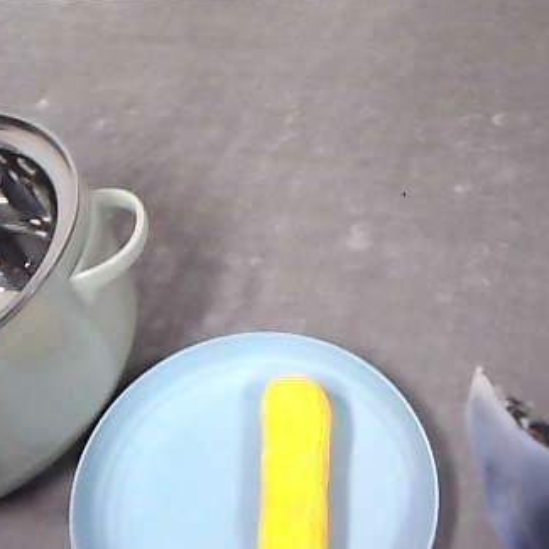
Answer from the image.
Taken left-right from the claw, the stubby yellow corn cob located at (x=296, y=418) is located 1.8 inches to the right.
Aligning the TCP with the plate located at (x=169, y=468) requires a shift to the left.
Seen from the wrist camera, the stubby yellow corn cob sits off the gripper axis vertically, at 6.1 inches down.
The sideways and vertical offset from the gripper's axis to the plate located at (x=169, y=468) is 0.9 inches to the left and 7.9 inches down.
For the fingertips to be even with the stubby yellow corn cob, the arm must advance 9.4 inches.
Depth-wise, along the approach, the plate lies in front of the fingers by 10.0 inches.
